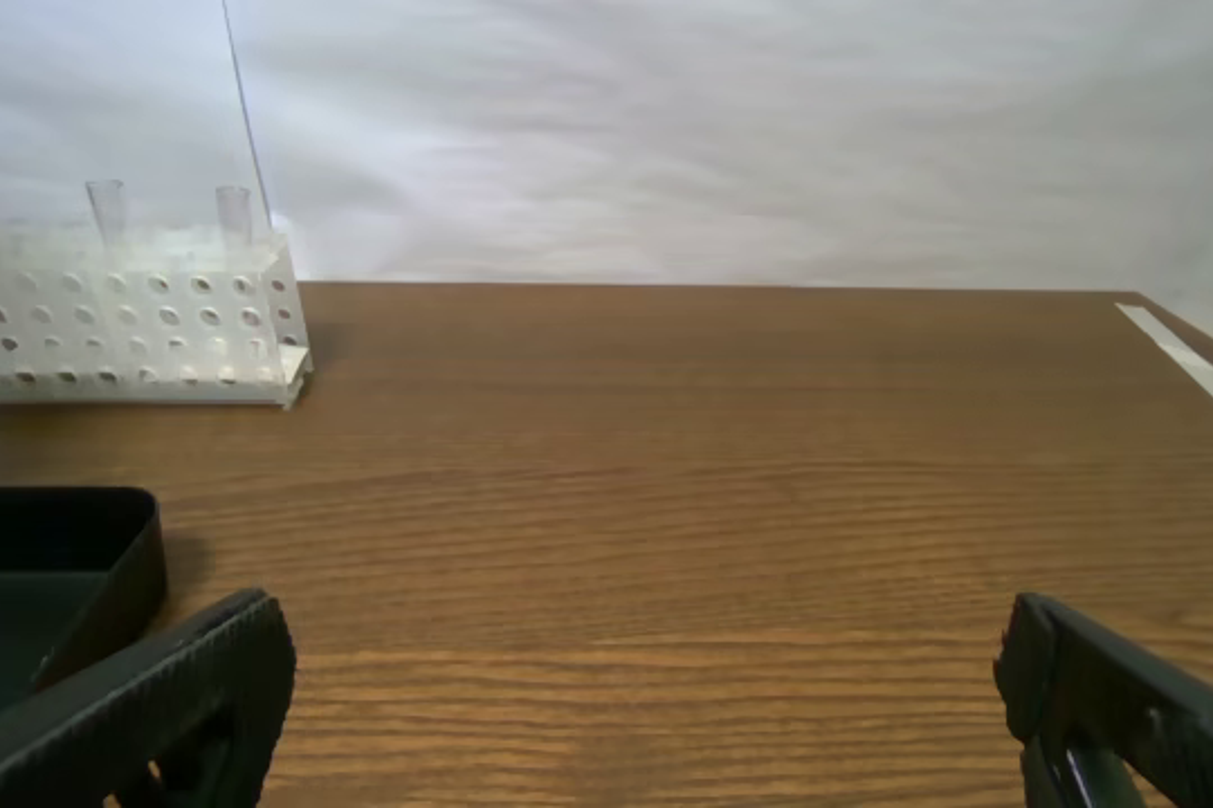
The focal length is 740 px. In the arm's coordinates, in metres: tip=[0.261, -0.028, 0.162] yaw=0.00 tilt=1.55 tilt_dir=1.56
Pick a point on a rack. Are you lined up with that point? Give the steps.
Rack: at (129, 331)
Spot straight below the gripper: below the picture
Gap right in the picture: about -0.292 m
Gap up in the picture: about 0.308 m
Picture right, in the arm's axes = (cos(yaw), sin(yaw)) = (cos(0.00), sin(0.00)) = (1.000, 0.000)
Picture up, in the arm's axes = (-sin(yaw), cos(yaw)) = (0.000, 1.000)
Move = gap right * picture right + gap up * picture up = -0.292 * (1.000, 0.000) + 0.308 * (0.000, 1.000) = (-0.292, 0.308) m
New position = tip + move = (0.261, -0.028) + (-0.292, 0.308) = (-0.031, 0.280) m
Length of the move = sqrt((-0.292)^2 + 0.308^2) = 0.424 m
Lined up (within 0.02 m)? 0.424 >= 0.02, so no
